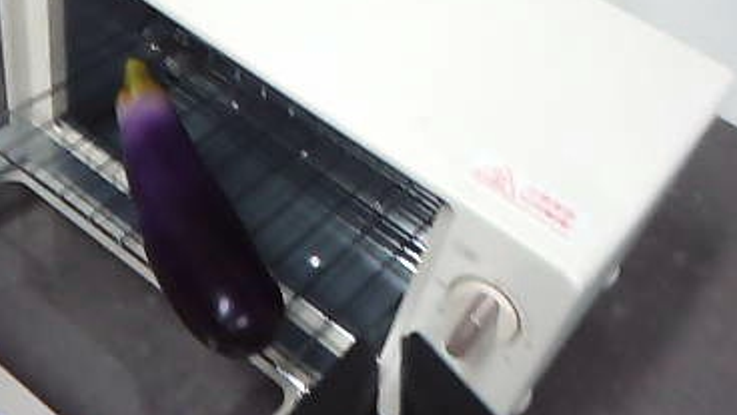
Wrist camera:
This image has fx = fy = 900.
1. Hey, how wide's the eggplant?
1.8 inches
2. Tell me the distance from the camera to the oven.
18.5 inches
